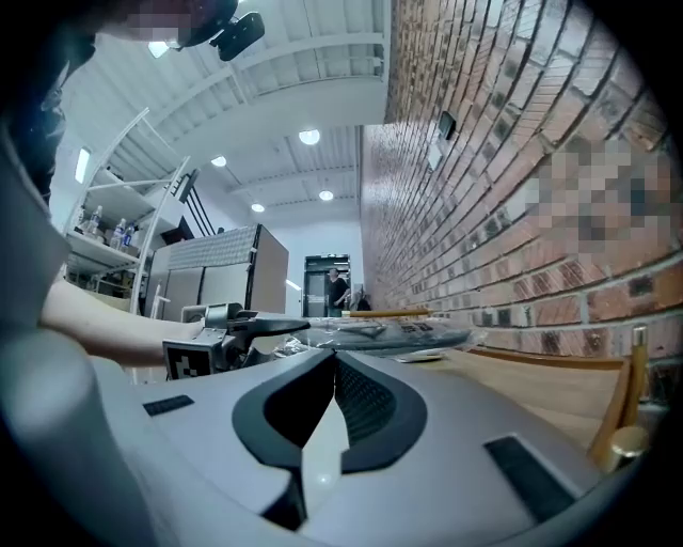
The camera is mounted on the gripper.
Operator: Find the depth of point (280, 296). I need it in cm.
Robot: About 219.6 cm from the camera.
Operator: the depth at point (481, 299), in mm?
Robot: It's roughly 379 mm from the lens.
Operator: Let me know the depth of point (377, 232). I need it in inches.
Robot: Maybe 93.2 in.
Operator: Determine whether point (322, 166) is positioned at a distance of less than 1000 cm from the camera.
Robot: yep
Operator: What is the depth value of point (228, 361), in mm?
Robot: That's 143 mm.
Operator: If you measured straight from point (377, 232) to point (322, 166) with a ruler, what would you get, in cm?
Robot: Around 447.1 cm, point to point.
